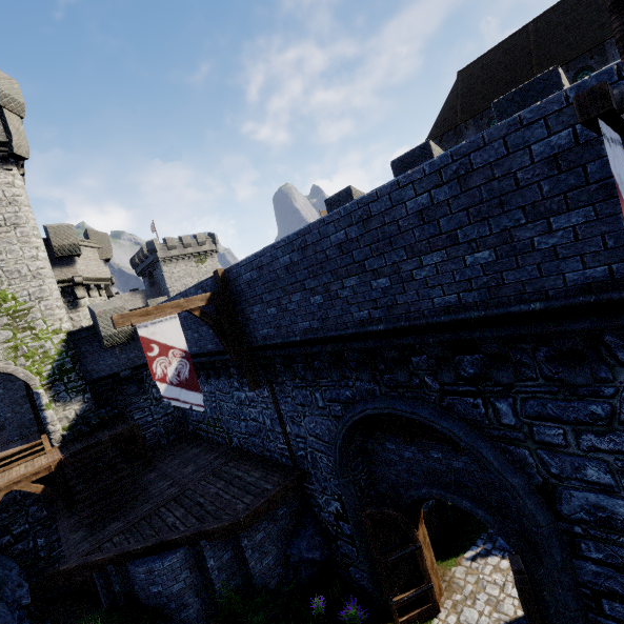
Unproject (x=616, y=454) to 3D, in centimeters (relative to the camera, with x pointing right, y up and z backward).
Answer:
(441, -206, -500)

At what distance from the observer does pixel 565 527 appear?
5783mm

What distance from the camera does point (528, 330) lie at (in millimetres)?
4972

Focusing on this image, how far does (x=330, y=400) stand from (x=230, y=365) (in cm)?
451

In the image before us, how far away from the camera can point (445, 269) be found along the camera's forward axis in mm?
5552

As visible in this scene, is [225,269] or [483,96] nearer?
[225,269]

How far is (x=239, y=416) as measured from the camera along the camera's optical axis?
13.6m

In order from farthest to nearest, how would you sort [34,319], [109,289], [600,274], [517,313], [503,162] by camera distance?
[109,289] > [34,319] > [517,313] > [503,162] > [600,274]

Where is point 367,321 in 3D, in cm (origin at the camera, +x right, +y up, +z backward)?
(115, -19, -701)

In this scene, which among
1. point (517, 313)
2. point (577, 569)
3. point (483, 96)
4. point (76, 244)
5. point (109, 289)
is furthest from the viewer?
point (483, 96)

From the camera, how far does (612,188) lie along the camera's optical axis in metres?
3.90

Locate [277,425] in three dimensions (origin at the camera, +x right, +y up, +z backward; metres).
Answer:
(-1.20, -3.88, -11.63)

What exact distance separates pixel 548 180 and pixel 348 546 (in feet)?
35.9

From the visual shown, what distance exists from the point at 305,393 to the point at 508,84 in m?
31.3

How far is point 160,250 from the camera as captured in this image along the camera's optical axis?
2009 inches

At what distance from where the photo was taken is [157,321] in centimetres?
895

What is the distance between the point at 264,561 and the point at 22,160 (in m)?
20.7

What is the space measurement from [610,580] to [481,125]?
32.7 m

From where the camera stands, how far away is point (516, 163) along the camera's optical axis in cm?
449

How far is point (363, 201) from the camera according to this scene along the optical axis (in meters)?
6.32

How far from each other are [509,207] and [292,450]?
969 cm

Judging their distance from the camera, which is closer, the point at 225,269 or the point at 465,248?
the point at 465,248

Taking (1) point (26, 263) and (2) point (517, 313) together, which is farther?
(1) point (26, 263)
